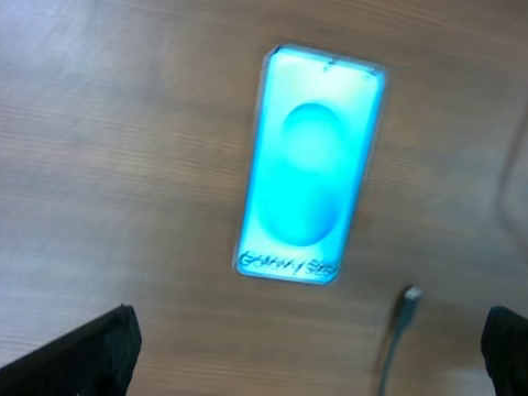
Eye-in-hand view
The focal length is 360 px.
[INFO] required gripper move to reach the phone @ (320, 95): 0.1 inches right / 1.3 inches up / 6.0 inches forward.
